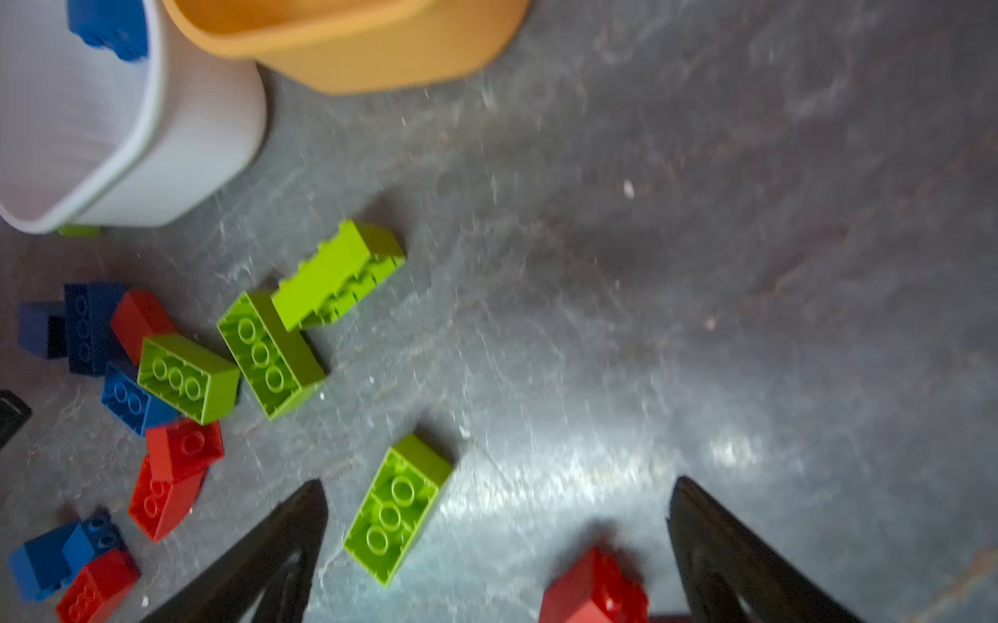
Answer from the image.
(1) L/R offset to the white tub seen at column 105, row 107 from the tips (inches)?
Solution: left by 11.0 in
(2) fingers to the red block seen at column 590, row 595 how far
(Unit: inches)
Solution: 3.6 in
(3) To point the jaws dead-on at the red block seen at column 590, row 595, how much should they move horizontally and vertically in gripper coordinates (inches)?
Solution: right by 1.6 in / down by 3.1 in
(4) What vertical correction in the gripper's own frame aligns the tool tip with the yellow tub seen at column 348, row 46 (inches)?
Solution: up by 4.3 in
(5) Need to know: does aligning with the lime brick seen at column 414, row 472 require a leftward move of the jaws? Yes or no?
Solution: yes
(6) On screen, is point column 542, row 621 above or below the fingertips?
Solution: below
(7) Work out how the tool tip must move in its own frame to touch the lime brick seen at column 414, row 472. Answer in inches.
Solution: left by 1.5 in / down by 2.7 in / forward by 2.5 in
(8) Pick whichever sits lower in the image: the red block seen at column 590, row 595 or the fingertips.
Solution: the red block seen at column 590, row 595
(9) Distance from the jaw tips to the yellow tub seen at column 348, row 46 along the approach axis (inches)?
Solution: 4.1 in
